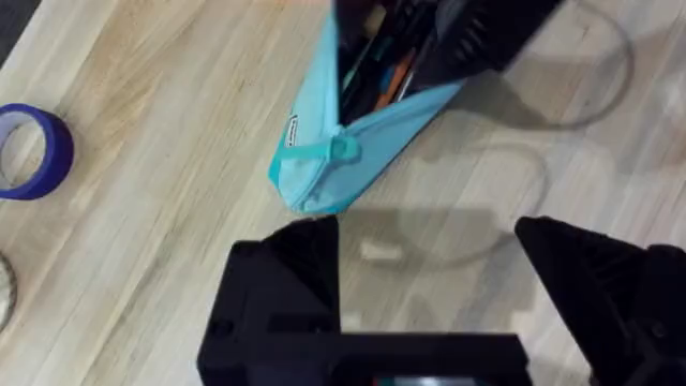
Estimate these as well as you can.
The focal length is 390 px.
Operator: Range to point (270, 288)? Give it in inches. Answer in JSON.
Robot: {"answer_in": 5.2}
Operator: At what distance from the camera does point (387, 286) appear? Give it in inches. Answer in JSON.
Robot: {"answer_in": 13.8}
Operator: What is the distance between the camera and point (262, 41)? Give it in inches. Answer in JSON.
Robot: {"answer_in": 15.5}
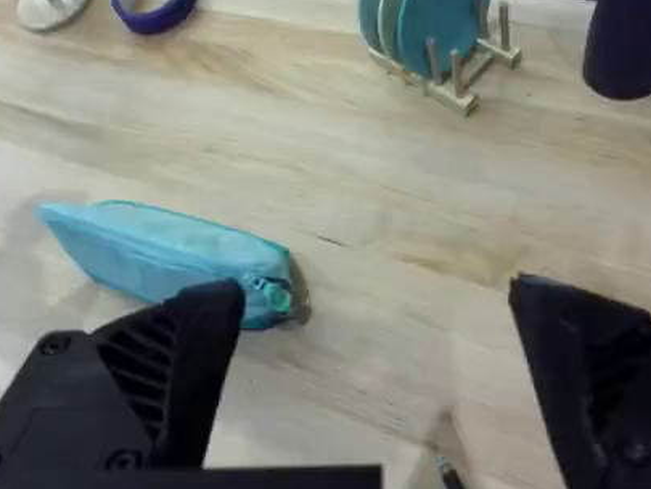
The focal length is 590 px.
Operator: Range to point (52, 274)? Give it in inches. Answer in JSON.
Robot: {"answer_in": 23.7}
Operator: At what distance from the camera does point (129, 78) appear? Give it in inches. Answer in JSON.
Robot: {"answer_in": 27.1}
Operator: What is the distance between the camera and point (158, 143)? Give it in inches. Answer in JSON.
Robot: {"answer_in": 25.0}
